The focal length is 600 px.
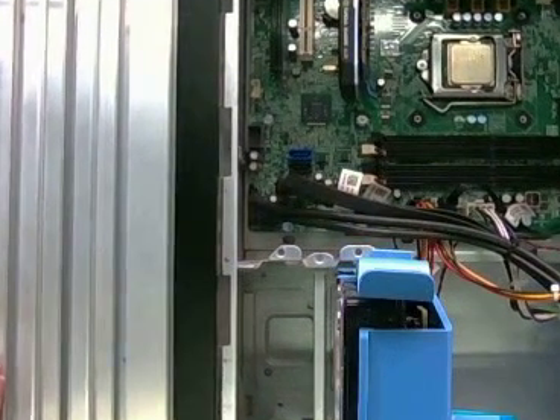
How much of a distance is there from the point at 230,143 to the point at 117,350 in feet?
0.778

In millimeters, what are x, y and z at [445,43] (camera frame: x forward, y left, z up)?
(416, -116, 117)

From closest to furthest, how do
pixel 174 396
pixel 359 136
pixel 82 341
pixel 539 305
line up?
pixel 174 396, pixel 539 305, pixel 359 136, pixel 82 341

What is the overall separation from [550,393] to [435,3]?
11.49 inches

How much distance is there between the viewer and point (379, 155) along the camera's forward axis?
41.3cm

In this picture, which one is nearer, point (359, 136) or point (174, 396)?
point (174, 396)

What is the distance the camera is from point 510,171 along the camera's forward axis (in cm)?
40.2

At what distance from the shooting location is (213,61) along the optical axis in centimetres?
27.6

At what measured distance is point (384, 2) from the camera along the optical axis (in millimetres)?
428

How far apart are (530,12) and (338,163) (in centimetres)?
17.5

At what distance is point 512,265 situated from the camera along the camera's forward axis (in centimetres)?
35.6

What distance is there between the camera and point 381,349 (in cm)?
12.0

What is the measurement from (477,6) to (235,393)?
0.310 meters

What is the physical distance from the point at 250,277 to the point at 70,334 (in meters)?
0.139

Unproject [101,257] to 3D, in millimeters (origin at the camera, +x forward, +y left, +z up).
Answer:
(455, 129, -35)

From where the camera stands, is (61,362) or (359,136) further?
(61,362)

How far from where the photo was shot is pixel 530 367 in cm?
41.2

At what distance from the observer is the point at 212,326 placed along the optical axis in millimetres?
267

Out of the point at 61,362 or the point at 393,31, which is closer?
the point at 393,31

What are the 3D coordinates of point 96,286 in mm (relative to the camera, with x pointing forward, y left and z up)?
(454, 132, -56)

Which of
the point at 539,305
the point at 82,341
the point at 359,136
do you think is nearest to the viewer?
the point at 539,305

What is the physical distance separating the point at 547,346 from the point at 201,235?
11.08 inches

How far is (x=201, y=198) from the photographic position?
27.1cm
